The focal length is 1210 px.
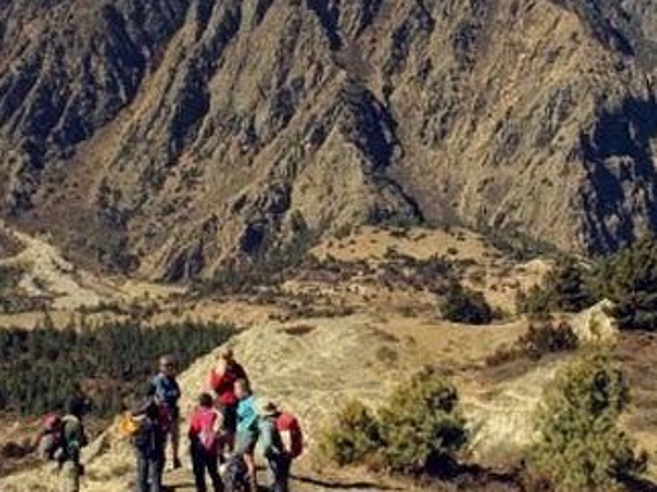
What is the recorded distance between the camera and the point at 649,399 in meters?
48.2

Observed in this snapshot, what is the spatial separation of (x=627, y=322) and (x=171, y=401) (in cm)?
3554

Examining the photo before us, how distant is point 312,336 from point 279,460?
104ft

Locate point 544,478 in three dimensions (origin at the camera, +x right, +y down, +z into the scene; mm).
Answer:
(5553, 6015, 31536)

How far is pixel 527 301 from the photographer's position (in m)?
76.5

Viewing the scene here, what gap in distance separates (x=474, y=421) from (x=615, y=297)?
15.8m

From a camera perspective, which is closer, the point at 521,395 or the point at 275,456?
the point at 275,456

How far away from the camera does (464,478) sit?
104ft

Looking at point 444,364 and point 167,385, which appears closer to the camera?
point 167,385

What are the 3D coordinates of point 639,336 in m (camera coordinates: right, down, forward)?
(14.75, 4.31, 57.89)

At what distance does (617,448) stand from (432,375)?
5.26 metres

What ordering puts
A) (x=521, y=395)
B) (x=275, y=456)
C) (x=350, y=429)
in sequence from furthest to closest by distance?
(x=521, y=395) → (x=350, y=429) → (x=275, y=456)

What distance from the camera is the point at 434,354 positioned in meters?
56.6

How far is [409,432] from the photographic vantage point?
31.9 metres

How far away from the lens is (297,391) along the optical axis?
49.7 meters

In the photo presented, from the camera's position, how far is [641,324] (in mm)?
58406

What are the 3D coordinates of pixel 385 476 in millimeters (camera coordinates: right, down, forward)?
(1455, 5940, 31336)

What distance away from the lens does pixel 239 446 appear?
25976mm

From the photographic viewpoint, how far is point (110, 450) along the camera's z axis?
131ft

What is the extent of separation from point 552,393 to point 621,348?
2243 centimetres

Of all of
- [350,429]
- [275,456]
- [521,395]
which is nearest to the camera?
[275,456]

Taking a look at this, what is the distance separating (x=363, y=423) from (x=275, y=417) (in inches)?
372
